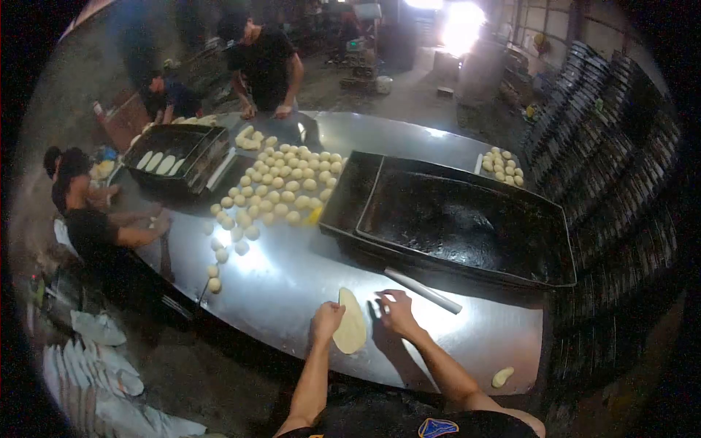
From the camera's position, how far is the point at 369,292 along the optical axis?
0.655 metres

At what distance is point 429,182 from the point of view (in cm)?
80.3

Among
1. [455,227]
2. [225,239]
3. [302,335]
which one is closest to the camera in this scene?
[302,335]

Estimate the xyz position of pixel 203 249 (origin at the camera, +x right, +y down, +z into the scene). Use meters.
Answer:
(-0.575, 0.100, 0.733)

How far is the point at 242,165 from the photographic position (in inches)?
42.07

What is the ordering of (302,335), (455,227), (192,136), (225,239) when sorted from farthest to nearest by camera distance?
(192,136), (225,239), (455,227), (302,335)

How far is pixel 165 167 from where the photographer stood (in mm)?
857

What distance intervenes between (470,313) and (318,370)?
487 mm

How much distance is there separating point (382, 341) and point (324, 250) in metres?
0.337

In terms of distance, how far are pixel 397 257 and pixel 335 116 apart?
0.974 meters

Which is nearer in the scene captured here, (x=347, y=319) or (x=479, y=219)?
(x=347, y=319)

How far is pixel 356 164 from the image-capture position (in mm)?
759

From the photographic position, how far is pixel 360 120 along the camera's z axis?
3.999ft

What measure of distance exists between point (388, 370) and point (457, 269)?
36.1 centimetres

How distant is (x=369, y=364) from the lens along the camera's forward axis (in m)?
0.534

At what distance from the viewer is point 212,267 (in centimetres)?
70.4

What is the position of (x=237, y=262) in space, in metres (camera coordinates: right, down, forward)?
(-0.406, 0.135, 0.718)

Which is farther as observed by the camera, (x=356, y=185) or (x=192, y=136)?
(x=192, y=136)

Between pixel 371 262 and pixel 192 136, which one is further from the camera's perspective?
pixel 192 136

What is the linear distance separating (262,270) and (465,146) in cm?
114.9

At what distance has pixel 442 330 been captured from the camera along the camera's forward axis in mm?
581

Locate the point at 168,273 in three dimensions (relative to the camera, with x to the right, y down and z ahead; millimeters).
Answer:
(-791, 214, 709)

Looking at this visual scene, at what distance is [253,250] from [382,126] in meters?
0.929
